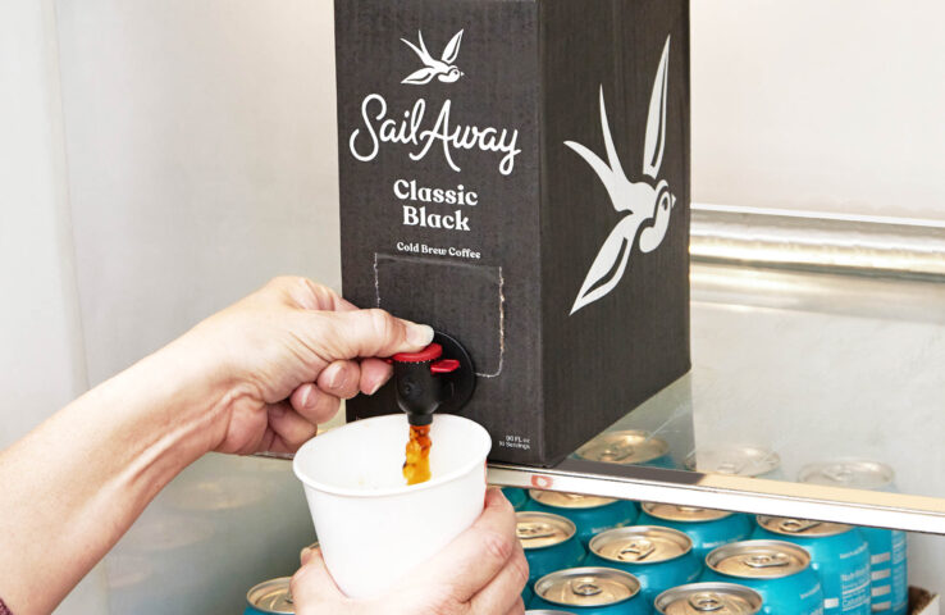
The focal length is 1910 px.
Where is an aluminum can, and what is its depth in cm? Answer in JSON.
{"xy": [647, 556], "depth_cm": 105.2}
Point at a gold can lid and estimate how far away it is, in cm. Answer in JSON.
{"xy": [587, 587], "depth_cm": 101.2}
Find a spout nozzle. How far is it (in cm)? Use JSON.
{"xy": [433, 379], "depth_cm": 79.3}
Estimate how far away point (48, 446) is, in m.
0.821
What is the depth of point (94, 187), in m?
1.021
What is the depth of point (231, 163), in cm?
108.0
